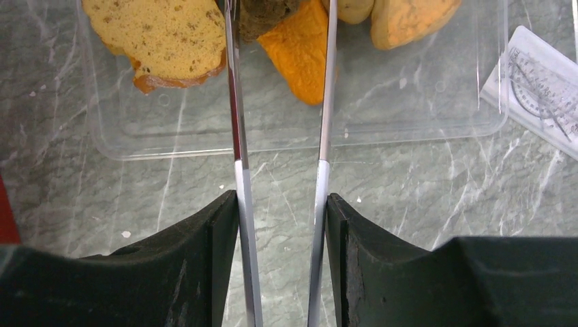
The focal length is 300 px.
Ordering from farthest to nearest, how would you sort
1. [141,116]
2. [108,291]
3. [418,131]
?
[418,131] > [141,116] > [108,291]

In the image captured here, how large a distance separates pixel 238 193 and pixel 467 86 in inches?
10.73

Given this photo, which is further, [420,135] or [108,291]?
[420,135]

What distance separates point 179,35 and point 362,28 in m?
0.166

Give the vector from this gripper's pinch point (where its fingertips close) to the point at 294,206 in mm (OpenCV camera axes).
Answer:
(6, 25, 139)

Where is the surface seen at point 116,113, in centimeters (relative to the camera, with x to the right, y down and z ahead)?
(-15.9, -4.3, 26.2)

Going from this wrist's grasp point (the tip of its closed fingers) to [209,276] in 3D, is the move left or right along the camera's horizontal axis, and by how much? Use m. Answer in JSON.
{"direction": "left", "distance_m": 0.022}

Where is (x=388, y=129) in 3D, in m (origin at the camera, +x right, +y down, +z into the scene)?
(0.094, -0.032, 0.292)

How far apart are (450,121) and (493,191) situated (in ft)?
0.298

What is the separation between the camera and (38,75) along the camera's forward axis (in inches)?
9.94

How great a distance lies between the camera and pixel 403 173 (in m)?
0.298

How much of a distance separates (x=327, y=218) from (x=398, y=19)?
0.178 metres

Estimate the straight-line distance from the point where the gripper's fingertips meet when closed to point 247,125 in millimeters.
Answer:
143

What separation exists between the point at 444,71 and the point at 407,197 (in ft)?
0.430

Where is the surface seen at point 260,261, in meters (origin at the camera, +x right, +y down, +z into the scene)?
(-0.033, 0.097, 0.289)

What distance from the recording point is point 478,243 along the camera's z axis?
34 mm

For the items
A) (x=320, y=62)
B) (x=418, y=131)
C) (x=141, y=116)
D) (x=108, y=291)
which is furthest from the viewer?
(x=418, y=131)

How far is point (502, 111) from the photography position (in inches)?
11.86

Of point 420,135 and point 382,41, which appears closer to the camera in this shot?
point 382,41

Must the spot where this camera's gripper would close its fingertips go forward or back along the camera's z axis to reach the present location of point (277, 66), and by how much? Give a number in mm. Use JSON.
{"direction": "forward", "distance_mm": 95}

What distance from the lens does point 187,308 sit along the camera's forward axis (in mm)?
76

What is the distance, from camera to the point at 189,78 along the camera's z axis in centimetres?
21.9

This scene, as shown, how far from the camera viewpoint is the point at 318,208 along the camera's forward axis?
0.141m

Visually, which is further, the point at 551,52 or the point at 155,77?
the point at 551,52

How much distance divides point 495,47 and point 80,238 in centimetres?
44.2

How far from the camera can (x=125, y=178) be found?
0.268 metres

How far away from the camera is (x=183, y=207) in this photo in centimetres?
27.6
